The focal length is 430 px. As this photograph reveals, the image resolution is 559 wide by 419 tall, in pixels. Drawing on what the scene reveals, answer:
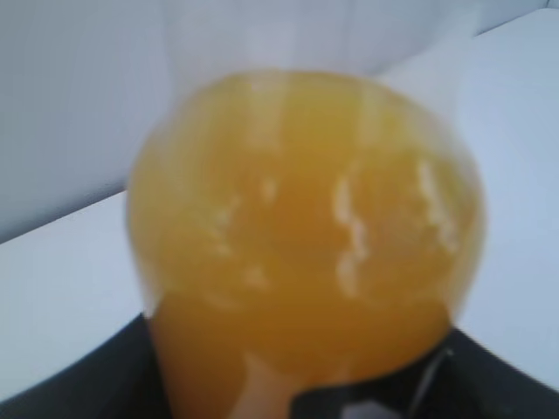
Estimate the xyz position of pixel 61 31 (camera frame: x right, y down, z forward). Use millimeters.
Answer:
(-97, -73, 191)

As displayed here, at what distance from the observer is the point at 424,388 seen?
0.079 m

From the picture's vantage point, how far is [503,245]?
0.798ft

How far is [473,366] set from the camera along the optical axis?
7.6 cm

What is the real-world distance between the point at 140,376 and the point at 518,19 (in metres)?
0.647

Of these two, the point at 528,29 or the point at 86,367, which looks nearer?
the point at 86,367

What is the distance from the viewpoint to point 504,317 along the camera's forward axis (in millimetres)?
206

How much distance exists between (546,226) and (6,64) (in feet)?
0.963

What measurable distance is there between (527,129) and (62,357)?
354 millimetres

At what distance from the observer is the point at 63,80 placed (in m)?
0.203

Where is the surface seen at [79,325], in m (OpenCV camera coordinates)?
(-0.085, 0.054, 0.181)

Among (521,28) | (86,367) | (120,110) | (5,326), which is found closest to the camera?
(86,367)

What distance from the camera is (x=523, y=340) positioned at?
198 millimetres

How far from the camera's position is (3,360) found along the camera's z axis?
0.545 ft

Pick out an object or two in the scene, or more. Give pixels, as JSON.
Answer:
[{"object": "bottle", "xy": [307, 226]}]

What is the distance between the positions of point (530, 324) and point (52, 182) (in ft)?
0.799

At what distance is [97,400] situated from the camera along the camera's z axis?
0.065m

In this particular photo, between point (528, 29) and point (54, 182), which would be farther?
point (528, 29)
